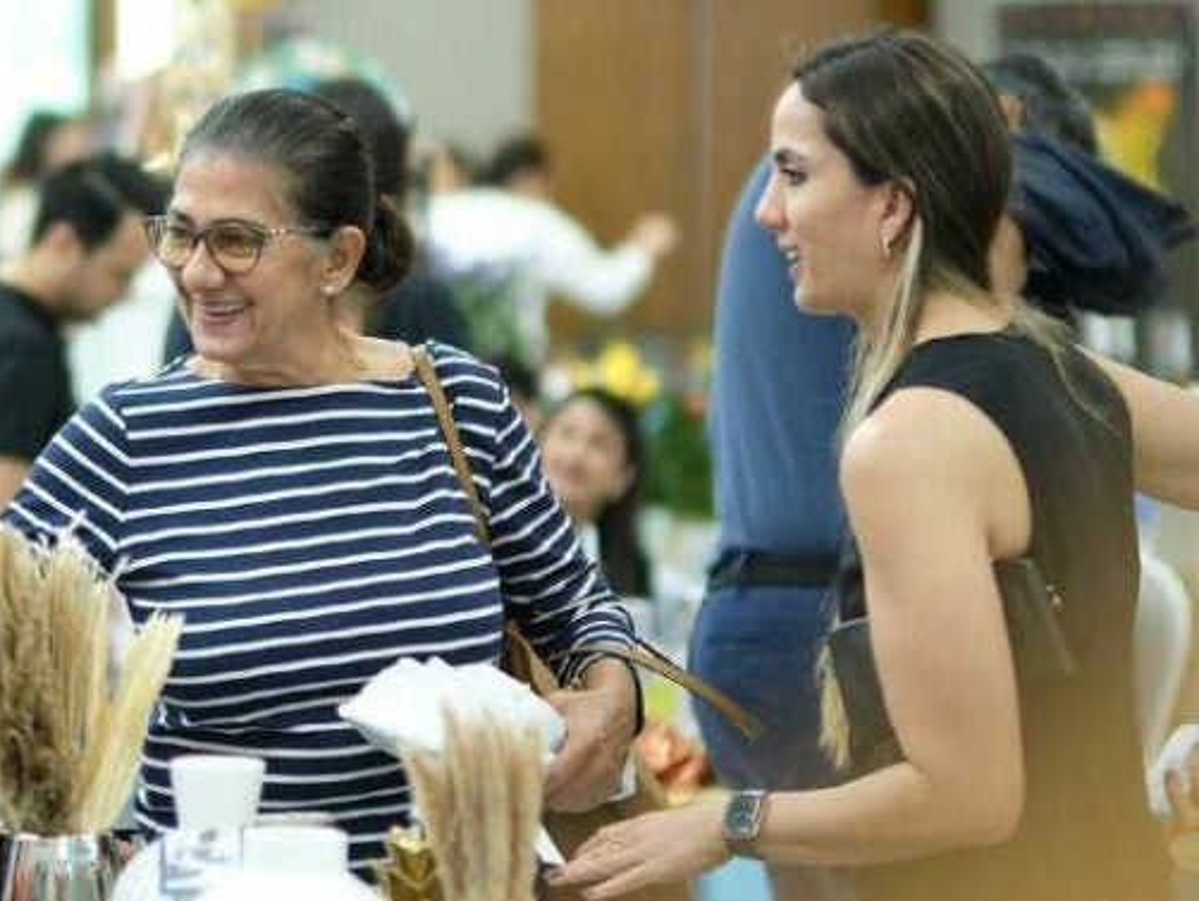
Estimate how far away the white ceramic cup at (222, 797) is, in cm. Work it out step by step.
Edge pixels: (171, 790), (262, 790)
Actual span ~ 5.6 cm
Apparent span = 262 - 171 = 91 px
Focal length ~ 5020 px
Depth = focal length * actual span / apparent span = 5020 * 5.6 / 91 = 308.9 cm
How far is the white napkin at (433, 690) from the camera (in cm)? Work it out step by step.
Edge pixels: (337, 714), (564, 720)
Actual span ~ 14.3 cm
Apparent span = sqrt((564 - 337)**2 + (720 - 714)**2) = 227 px
Depth = focal length * actual span / apparent span = 5020 * 14.3 / 227 = 316.2 cm
